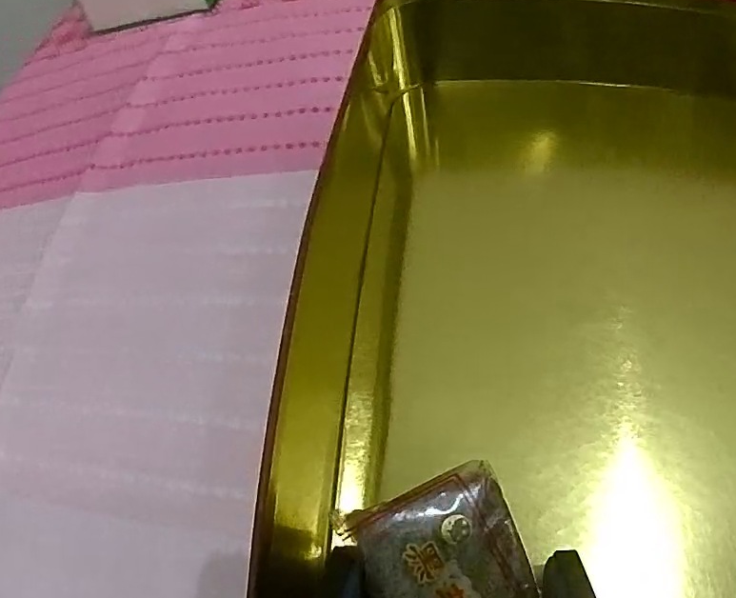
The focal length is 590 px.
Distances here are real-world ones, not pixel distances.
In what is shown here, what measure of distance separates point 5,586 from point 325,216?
0.523 ft

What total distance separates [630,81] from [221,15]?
0.721 ft

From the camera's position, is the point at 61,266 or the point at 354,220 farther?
the point at 61,266

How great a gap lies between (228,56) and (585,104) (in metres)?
0.170

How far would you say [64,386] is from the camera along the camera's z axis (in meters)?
0.188

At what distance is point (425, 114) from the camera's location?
0.210 meters

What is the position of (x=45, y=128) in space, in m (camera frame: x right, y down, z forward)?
(-0.181, -0.102, 0.284)

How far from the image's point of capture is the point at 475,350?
0.520 ft

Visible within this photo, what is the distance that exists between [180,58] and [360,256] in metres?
0.193

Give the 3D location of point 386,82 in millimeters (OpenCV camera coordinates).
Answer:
(4, -73, 188)

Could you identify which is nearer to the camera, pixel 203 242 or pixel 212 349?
pixel 212 349

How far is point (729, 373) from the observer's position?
140 mm

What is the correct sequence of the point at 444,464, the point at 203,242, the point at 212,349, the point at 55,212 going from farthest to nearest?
the point at 55,212
the point at 203,242
the point at 212,349
the point at 444,464

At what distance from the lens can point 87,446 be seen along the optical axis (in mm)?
173

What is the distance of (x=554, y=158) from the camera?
0.622 ft

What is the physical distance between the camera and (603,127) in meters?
0.194

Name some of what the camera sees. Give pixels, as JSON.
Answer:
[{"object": "small clear-wrapped snack", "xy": [449, 595]}]

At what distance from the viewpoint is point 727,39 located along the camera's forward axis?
17.0 centimetres
